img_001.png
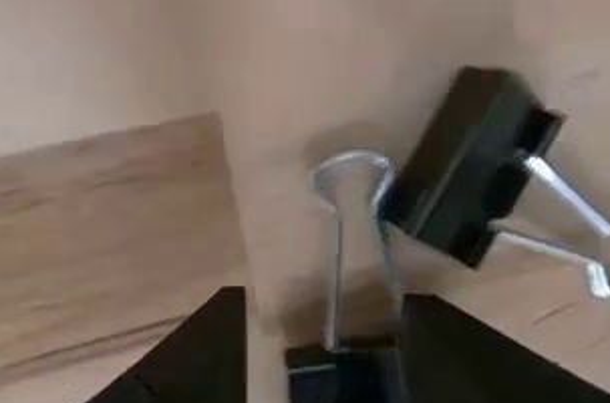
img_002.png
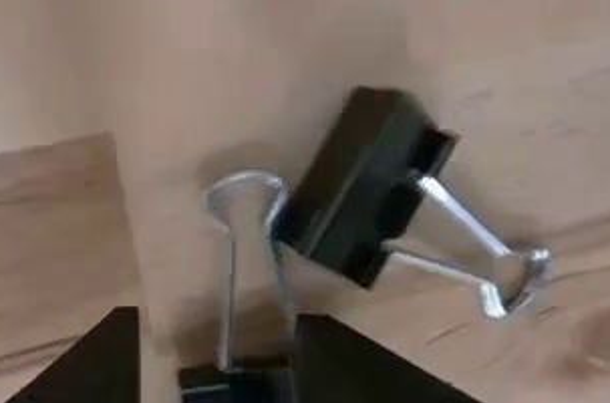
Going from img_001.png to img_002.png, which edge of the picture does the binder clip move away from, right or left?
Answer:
right
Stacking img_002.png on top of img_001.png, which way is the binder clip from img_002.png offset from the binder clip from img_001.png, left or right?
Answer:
left
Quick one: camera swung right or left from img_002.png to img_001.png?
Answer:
left
